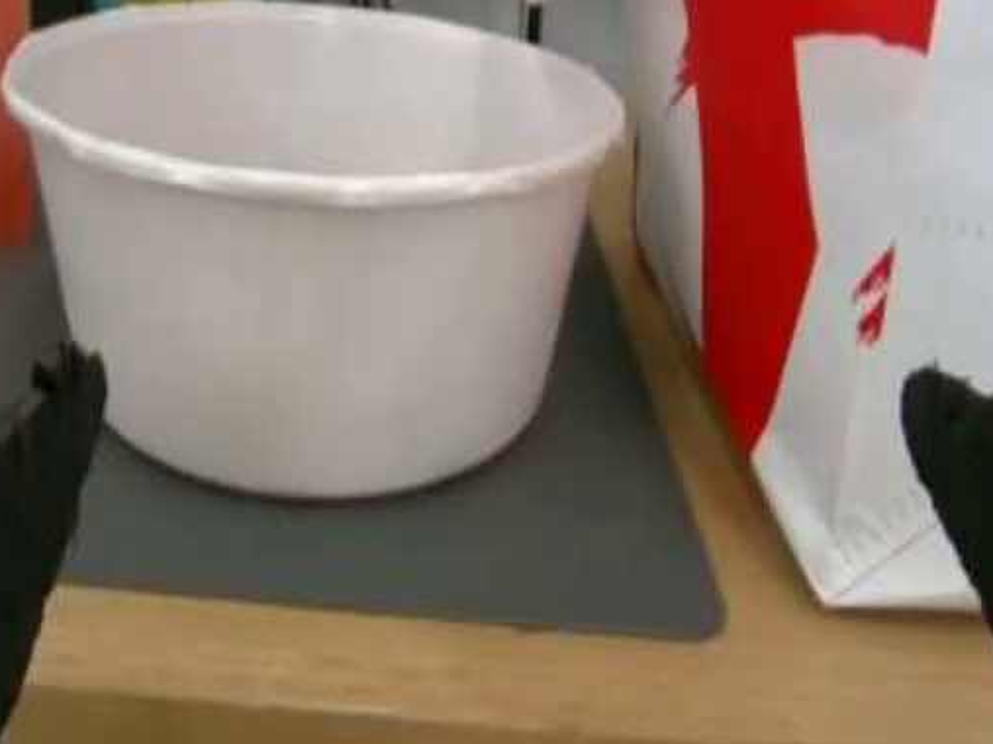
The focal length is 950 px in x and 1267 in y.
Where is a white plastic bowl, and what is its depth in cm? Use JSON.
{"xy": [316, 208], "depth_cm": 27.0}
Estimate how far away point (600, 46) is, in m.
2.770
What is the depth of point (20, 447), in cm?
10.9
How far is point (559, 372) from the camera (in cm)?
41.4
